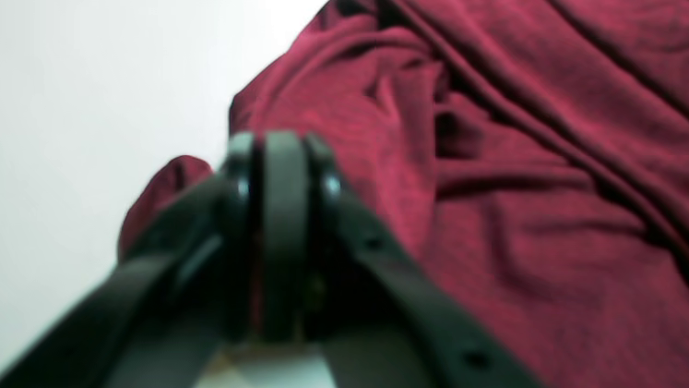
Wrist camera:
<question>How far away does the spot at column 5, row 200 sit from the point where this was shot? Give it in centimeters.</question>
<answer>17.6 centimetres</answer>
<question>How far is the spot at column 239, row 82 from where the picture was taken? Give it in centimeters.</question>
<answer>20.8 centimetres</answer>
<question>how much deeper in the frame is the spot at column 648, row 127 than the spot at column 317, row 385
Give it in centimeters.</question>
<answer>4.8 centimetres</answer>
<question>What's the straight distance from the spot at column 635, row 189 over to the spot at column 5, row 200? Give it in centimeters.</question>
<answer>24.6 centimetres</answer>
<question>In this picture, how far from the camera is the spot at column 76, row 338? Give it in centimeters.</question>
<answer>5.9 centimetres</answer>
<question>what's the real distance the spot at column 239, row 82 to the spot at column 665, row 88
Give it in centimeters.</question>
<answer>18.1 centimetres</answer>
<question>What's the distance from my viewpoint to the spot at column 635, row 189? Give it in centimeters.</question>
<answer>21.6 centimetres</answer>
